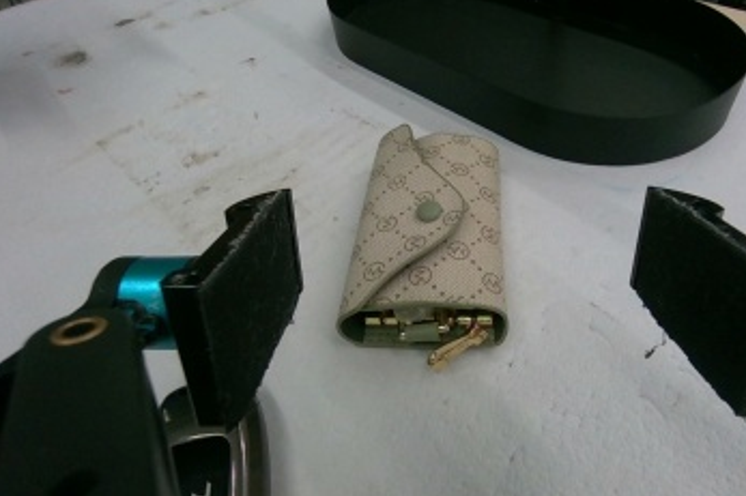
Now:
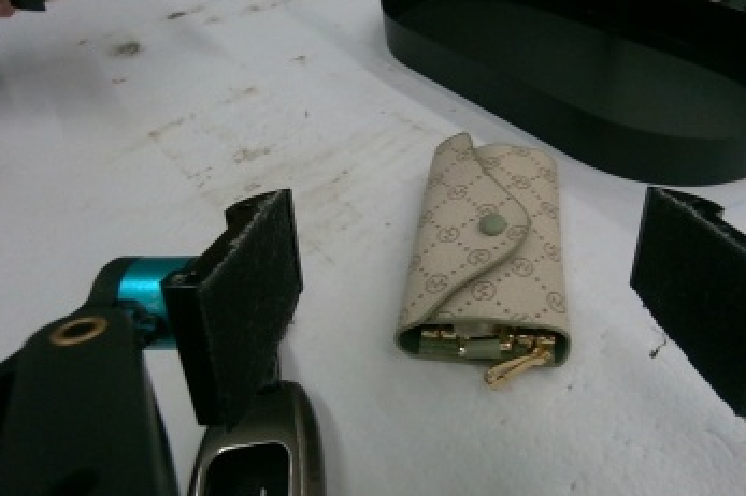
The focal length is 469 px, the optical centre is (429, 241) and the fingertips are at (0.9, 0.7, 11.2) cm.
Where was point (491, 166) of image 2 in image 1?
[430, 155]
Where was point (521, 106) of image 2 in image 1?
[466, 96]
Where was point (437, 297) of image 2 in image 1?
[374, 284]
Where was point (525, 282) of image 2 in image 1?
[461, 265]
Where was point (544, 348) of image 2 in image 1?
[481, 328]
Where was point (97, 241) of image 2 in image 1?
[43, 252]
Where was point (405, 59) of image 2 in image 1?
[354, 56]
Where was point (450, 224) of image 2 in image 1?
[389, 213]
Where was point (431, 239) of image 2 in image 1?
[370, 229]
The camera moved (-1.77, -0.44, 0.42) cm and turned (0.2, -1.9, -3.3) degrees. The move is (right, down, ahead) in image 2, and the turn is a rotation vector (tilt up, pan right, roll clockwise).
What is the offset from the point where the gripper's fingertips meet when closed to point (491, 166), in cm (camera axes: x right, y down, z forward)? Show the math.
Match in image 1: (430, 155)
Lens distortion: small
Without the rotation = (430, 155) rotated by (-0.2, 1.9, 3.3) degrees = (450, 157)
Parallax in x = 450 − 491 = -41 px
Pixels from centre = 450 − 429 = 21 px
Depth = (focal length × move right − pixels from centre × move ahead) / parallax = (469 × (-1.77) − 21 × 0.42) / (-41) = (-830.13 − 8.82) / (-41) = -838.95 / (-41) = 20.5 cm
Right of the camera = (x − centre x) × depth / focal length = (491 − 429) × 20.5 / 469 = 2.7 cm
Down from the camera = (y − centre y) × depth / focal length = (166 − 241) × 20.5 / 469 = -3.3 cm
From the fingertips = (right, down, depth) − fingertips = (2.7, -3.3, 20.5) − (0.9, 0.7, 11.2) = (1.8, -4.0, 9.3) cm
If I closed now, would that point be between the fingertips? no
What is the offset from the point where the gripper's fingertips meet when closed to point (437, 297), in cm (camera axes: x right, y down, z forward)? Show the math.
Match in image 1: (374, 284)
Lens distortion: small
Without the rotation = (374, 284) rotated by (-0.2, 1.9, 3.3) degrees = (387, 283)
Parallax in x = 387 − 437 = -50 px
Pixels from centre = 387 − 429 = -42 px
Depth = (focal length × move right − pixels from centre × move ahead) / parallax = (469 × (-1.77) − (-42) × 0.42) / (-50) = (-830.13 − (-17.64)) / (-50) = -812.49 / (-50) = 16.2 cm
Right of the camera = (x − centre x) × depth / focal length = (437 − 429) × 16.2 / 469 = 0.3 cm
Down from the camera = (y − centre y) × depth / focal length = (297 − 241) × 16.2 / 469 = 1.9 cm
From the fingertips = (right, down, depth) − fingertips = (0.3, 1.9, 16.2) − (0.9, 0.7, 11.2) = (-0.6, 1.2, 5.0) cm
If I closed now, would that point be between the fingertips? no
